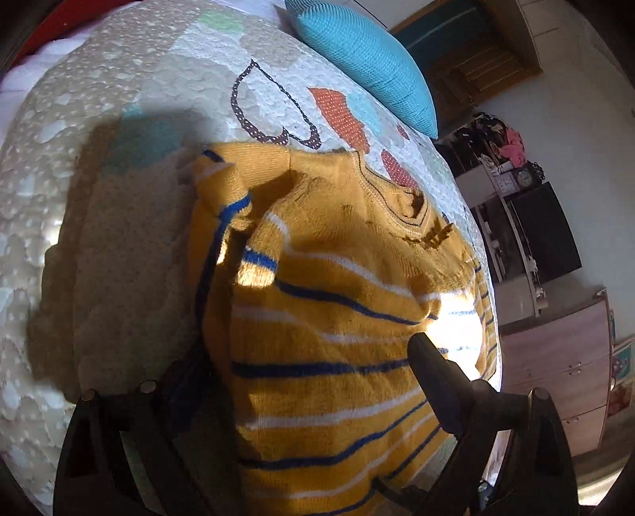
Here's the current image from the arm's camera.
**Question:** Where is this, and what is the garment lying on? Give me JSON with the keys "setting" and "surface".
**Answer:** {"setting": "bedroom", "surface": "bed with a patterned quilted cover"}

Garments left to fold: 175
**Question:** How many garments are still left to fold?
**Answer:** 175 garments

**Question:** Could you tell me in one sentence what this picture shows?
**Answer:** A yellow sweater with blue and pale stripes lies on a quilted bed in a room, with a black gripper reaching in from the bottom and furniture in the background.

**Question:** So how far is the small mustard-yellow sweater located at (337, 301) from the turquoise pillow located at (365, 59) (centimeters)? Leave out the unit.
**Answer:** 44.0

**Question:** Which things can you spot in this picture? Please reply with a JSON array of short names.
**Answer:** ["striped sweater", "quilted bedspread", "pillow", "gripper jaws", "dark flat screen", "cabinet with drawers", "pile of assorted items on a shelf"]

